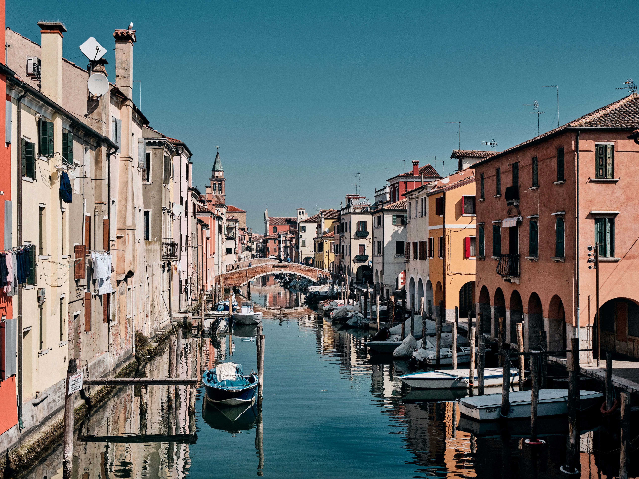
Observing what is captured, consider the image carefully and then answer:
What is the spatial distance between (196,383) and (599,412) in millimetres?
13078

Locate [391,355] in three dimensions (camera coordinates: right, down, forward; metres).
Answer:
(4.10, 6.60, 37.23)

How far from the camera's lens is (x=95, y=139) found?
2326cm

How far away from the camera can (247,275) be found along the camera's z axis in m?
78.0

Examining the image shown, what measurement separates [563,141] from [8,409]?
19.7m

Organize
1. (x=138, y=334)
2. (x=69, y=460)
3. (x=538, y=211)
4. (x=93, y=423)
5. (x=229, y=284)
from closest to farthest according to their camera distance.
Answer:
(x=69, y=460), (x=93, y=423), (x=538, y=211), (x=138, y=334), (x=229, y=284)

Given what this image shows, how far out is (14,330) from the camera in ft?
46.9

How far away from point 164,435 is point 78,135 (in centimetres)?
988

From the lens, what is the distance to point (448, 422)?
2182 centimetres

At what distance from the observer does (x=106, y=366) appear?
2403 centimetres

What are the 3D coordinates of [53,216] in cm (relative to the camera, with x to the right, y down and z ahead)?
(-737, -62, 1813)

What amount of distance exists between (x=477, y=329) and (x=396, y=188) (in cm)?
3067

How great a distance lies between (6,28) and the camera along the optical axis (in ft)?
70.5

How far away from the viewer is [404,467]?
17.1 metres

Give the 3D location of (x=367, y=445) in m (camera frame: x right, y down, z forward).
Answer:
(1.43, 6.04, 19.20)

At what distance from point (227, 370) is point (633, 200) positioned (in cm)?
1599

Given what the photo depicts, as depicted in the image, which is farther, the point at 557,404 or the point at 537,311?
the point at 537,311

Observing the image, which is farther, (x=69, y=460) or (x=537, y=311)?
(x=537, y=311)

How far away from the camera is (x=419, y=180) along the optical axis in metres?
58.5

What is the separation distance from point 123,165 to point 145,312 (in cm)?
961

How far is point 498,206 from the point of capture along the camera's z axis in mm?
30299

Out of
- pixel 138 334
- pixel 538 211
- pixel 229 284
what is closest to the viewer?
pixel 538 211

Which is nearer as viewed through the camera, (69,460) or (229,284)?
(69,460)
